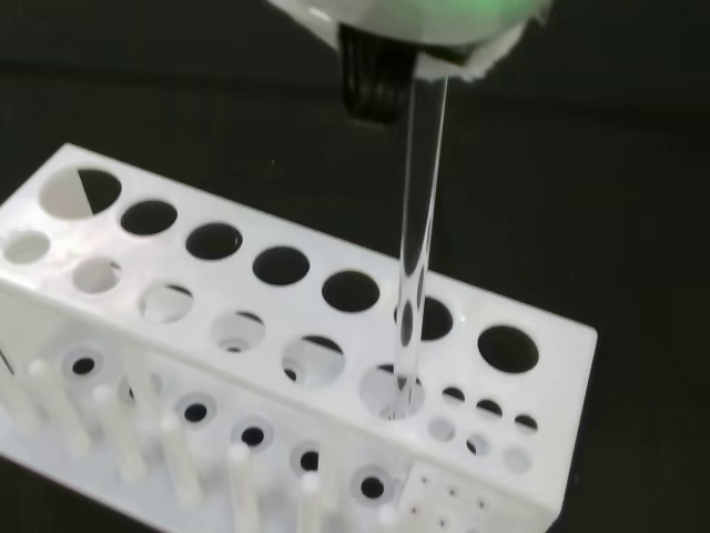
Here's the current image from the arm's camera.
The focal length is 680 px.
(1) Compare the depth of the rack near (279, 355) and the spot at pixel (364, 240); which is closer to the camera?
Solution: The rack near (279, 355).
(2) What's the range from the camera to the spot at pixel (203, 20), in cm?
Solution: 50.2 centimetres.
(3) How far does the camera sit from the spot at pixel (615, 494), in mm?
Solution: 298 millimetres.
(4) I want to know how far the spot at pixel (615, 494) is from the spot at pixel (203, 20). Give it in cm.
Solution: 41.4 centimetres.
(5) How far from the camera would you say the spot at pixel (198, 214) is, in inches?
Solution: 10.5 inches.
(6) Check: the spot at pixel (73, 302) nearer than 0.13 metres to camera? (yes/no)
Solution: No.
